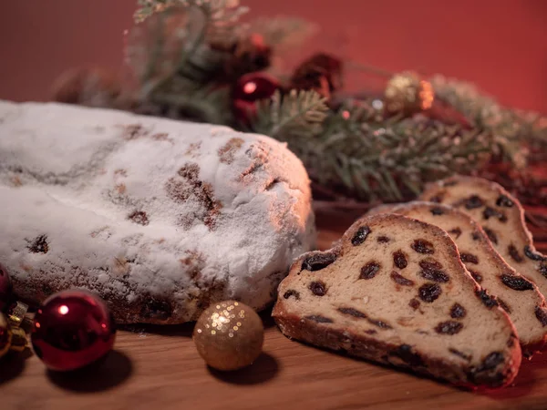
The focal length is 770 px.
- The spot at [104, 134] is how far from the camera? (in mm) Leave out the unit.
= 403
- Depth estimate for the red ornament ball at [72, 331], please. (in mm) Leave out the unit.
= 314
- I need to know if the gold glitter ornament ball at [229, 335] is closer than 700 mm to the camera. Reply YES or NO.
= YES
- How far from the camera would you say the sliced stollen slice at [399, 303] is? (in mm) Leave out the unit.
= 350
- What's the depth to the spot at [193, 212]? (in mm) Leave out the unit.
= 373
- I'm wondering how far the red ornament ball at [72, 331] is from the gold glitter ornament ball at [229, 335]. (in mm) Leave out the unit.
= 64
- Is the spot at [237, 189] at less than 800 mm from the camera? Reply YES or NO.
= YES
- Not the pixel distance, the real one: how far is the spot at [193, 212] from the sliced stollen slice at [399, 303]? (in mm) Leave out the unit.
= 107
